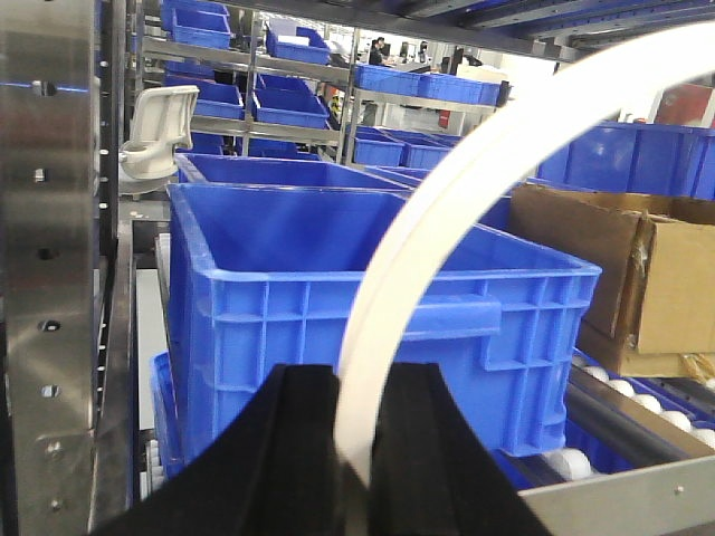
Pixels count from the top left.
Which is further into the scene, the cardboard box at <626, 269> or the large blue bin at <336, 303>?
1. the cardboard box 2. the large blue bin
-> 1
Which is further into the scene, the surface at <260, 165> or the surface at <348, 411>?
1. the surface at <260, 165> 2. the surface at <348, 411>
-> 1
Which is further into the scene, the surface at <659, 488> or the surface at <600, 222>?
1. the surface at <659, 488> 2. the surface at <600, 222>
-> 2
